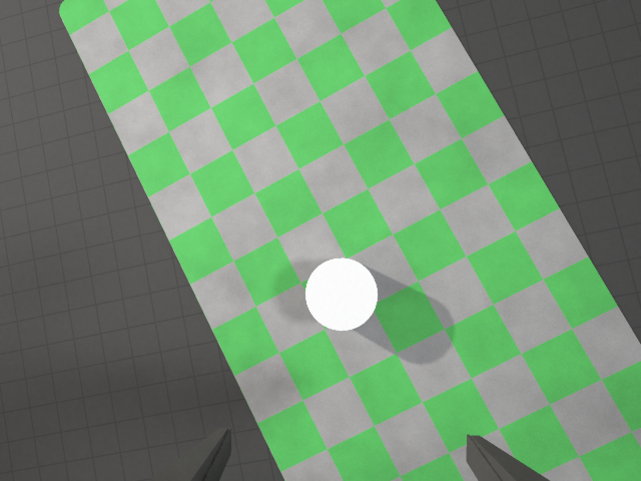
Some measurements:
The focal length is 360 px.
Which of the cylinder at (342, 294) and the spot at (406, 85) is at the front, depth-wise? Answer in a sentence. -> Looking at the cylinder at (342, 294) and the spot at (406, 85), the camera sits closer to the cylinder at (342, 294).
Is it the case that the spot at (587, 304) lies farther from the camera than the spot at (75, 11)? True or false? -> False.
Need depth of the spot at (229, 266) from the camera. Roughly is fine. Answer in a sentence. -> Measured from the camera, the spot at (229, 266) is 10in away.
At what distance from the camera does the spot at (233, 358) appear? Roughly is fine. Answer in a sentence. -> The estimated depth of the spot at (233, 358) from the camera is 10in.
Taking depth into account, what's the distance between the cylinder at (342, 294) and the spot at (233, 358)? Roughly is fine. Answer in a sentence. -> Taking depth into account, the cylinder at (342, 294) and the spot at (233, 358) are 4in apart.
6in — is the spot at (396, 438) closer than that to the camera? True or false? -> False.
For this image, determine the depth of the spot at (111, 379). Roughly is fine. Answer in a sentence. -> The camera's distance to the spot at (111, 379) comes out to 10in.
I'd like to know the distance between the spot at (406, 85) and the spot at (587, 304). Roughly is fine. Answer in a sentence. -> The distance of the spot at (406, 85) from the spot at (587, 304) is about 7in.
